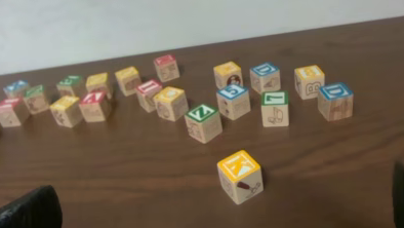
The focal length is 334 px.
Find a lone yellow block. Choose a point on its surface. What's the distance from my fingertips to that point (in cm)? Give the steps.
Where the fingertips would meet: pixel (220, 215), depth ≈ 9.5 cm
Lone yellow block: pixel (240, 175), depth ≈ 29.1 cm
Forward = object depth - fingertip depth = 29.1 - 9.5 = 19.6 cm
Right of the fingertips ≈ 1.7 cm
Down from the fingertips ≈ 3.8 cm
Straight-line distance = sqrt(forward^2 + right^2 + down^2) = sqrt(19.6^2 + 1.7^2 + 3.8^2) = 20.0 cm
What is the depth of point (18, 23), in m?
0.59
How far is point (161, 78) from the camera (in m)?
0.52
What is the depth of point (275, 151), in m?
0.35
